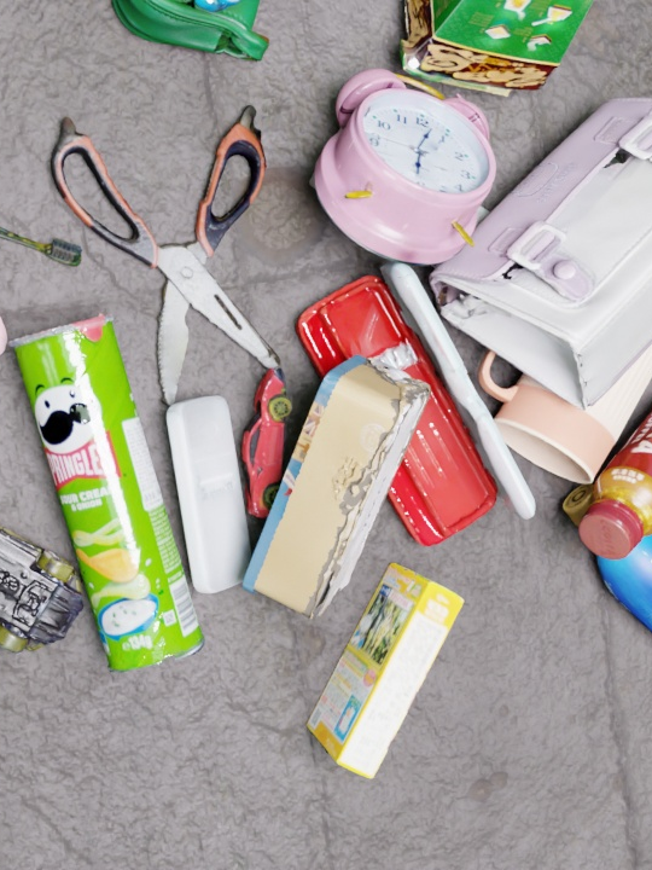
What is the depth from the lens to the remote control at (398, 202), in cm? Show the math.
Edges: (313, 176), (477, 213)
True size parallel to the image plane ≈ 12.3 cm
Size in pixels = √((477 − 313)² + (213 − 176)²) = 168 px
Focal length ≈ 1110 px
Depth = focal length × true size / size in pixels = 1110 × 12.3 / 168 = 81.3 cm
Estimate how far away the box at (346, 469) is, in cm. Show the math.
Edges: (393, 353), (286, 607)
True size parallel to the image plane ≈ 18.6 cm
Size in pixels = √((393 − 286)² + (607 − 353)²) = 276 px
Depth = focal length × true size / size in pixels = 1110 × 18.6 / 276 = 74.8 cm
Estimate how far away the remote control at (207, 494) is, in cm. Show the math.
Edges: (195, 398), (225, 590)
True size parallel to the image plane ≈ 13.7 cm
Size in pixels = √((225 − 195)² + (590 − 398)²) = 194 px
Depth = focal length × true size / size in pixels = 1110 × 13.7 / 194 = 78.4 cm
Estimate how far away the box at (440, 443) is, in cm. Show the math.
Edges: (342, 285), (474, 522)
True size parallel to the image plane ≈ 19.1 cm
Size in pixels = √((474 − 342)² + (522 − 285)²) = 271 px
Depth = focal length × true size / size in pixels = 1110 × 19.1 / 271 = 78.2 cm
